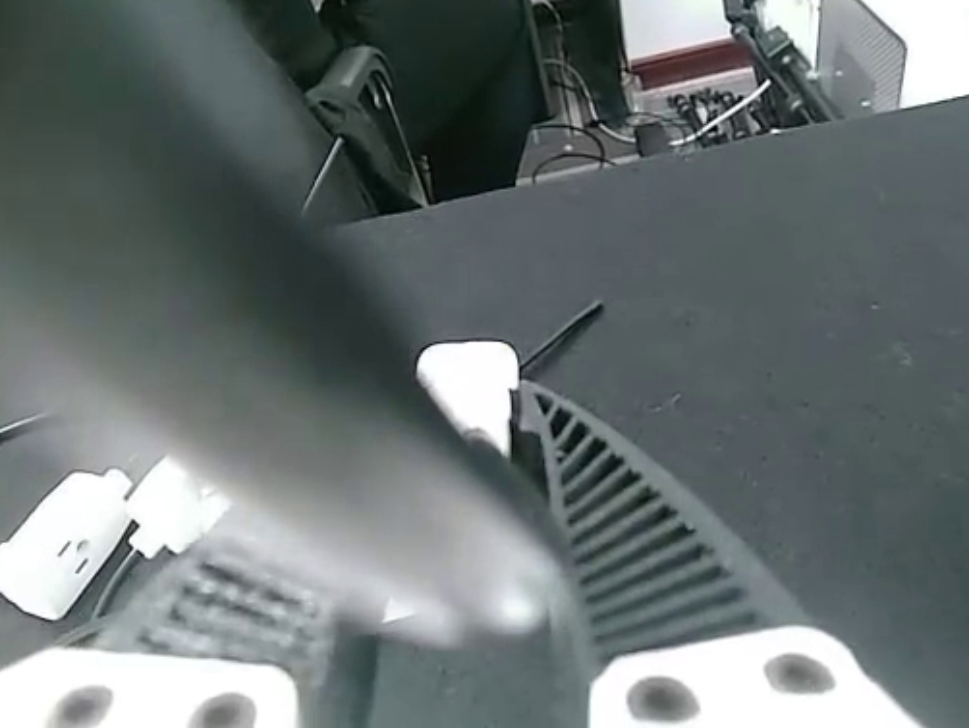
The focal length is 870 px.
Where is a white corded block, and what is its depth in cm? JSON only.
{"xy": [56, 553], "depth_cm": 29.7}
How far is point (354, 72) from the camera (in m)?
0.618
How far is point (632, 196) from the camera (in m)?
0.369
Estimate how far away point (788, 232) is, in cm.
33.4
